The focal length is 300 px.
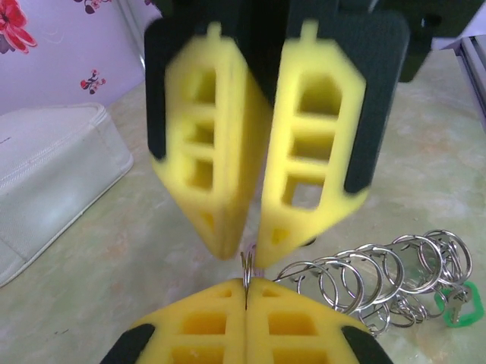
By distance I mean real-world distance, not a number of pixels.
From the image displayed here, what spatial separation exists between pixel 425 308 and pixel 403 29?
7.78 inches

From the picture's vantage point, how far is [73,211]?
0.36m

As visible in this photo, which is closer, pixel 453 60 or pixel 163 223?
pixel 163 223

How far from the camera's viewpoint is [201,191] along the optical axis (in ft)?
0.28

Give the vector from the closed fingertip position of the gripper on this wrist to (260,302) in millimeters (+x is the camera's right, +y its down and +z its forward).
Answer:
(3, 0, -22)

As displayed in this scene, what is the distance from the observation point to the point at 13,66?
0.55 metres

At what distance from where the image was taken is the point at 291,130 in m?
0.07

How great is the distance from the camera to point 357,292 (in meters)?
0.20

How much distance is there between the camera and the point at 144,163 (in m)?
0.44

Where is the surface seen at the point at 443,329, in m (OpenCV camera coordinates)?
(0.125, 0.093, 0.185)

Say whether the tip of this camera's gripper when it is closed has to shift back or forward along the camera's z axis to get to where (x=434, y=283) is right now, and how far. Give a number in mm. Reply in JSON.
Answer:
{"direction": "forward", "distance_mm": 96}

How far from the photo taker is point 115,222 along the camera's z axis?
0.35m

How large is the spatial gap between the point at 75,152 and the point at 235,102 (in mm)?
340

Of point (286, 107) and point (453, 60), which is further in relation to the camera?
point (453, 60)

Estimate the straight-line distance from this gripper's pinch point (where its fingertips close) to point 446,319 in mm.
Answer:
168

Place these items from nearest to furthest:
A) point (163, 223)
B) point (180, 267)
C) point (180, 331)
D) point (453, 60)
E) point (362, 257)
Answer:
1. point (180, 331)
2. point (362, 257)
3. point (180, 267)
4. point (163, 223)
5. point (453, 60)

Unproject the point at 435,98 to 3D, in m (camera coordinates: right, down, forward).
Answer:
(0.263, -0.114, 0.404)

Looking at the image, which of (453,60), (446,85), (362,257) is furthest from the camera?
(453,60)

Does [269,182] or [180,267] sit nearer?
[269,182]

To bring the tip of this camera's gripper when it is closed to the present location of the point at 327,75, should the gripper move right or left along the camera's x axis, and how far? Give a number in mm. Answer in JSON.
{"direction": "right", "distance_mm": 18}

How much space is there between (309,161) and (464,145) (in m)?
0.33

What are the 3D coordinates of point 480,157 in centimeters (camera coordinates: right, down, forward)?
(23.7, -2.4, 29.5)

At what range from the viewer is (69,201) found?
35.3 centimetres

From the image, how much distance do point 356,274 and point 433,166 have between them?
0.17 metres

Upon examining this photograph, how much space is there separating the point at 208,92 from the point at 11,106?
2.086ft

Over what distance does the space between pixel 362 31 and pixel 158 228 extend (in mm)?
295

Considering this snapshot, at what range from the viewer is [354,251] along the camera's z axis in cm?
23.2
